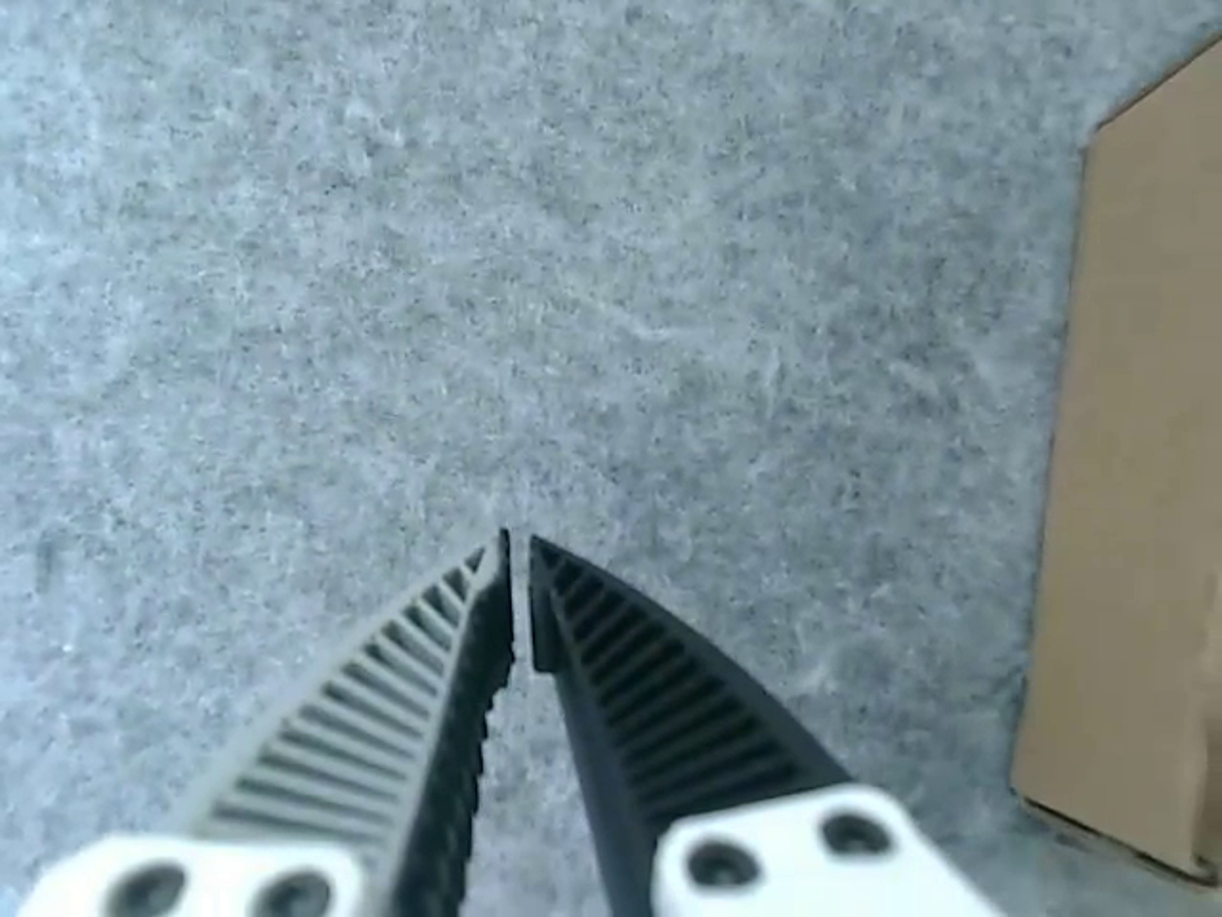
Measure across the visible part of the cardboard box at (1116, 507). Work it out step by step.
Real size ≈ 14.3 cm
Endpoints: (1116, 115), (1116, 841)
Size in the image = 841 - 115 = 726 px
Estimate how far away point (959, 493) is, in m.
0.174
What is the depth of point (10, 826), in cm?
16.1
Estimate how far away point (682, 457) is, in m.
0.172
